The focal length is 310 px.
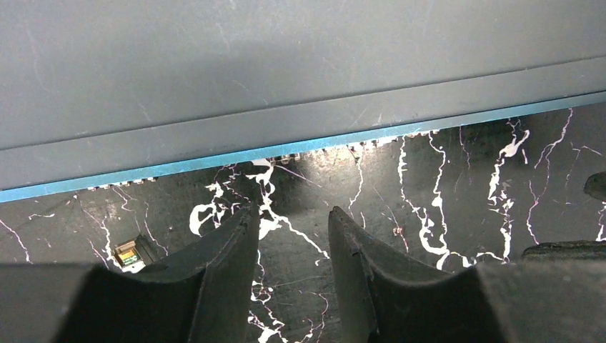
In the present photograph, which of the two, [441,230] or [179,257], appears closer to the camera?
[179,257]

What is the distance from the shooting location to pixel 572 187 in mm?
212

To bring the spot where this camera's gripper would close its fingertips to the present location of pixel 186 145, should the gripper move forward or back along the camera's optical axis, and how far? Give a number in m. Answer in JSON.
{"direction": "back", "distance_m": 0.024}

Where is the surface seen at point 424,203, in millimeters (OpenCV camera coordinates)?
(82, 19, 200)

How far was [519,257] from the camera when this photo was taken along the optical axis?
0.225 metres

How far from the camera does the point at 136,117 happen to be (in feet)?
0.392

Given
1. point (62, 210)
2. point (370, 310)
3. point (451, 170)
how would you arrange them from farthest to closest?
point (451, 170)
point (62, 210)
point (370, 310)

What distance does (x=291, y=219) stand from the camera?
19.1cm

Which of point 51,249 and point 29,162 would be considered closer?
point 29,162

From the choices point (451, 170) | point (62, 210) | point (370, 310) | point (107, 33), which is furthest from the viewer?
point (451, 170)

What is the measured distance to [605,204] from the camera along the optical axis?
0.221 meters

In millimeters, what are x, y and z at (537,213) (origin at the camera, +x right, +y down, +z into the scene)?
(169, 27, 215)

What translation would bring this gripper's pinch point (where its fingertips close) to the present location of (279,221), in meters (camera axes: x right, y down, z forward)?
(-0.008, 0.011, 0.041)

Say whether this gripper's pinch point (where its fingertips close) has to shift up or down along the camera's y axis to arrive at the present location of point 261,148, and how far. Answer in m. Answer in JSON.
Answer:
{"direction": "up", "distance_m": 0.028}

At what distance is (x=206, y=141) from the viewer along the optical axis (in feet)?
0.413

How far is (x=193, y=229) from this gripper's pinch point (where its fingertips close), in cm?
7.1

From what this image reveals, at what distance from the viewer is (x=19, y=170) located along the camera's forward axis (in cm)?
12.0

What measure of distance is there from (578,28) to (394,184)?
0.360 feet

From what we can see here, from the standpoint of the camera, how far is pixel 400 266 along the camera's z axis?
0.076m

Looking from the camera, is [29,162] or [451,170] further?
[451,170]

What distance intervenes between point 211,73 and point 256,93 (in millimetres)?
19

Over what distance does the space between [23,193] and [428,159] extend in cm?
20.4

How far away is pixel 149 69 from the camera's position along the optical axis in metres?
0.115

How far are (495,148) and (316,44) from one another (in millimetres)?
144

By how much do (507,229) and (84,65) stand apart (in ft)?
0.855

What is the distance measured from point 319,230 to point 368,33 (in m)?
0.118

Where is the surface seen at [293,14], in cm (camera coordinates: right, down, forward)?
(-0.2, -6.0, 11.5)
